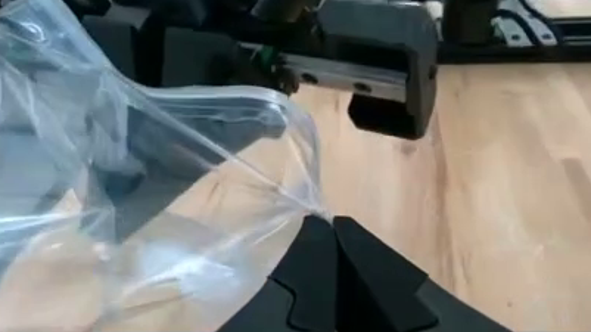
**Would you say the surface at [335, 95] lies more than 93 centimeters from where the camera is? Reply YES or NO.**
NO

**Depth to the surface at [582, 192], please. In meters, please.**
0.347 meters

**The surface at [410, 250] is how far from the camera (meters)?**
0.320 meters

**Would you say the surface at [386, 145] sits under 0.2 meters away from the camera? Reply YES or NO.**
NO

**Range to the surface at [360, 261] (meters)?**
0.080 meters

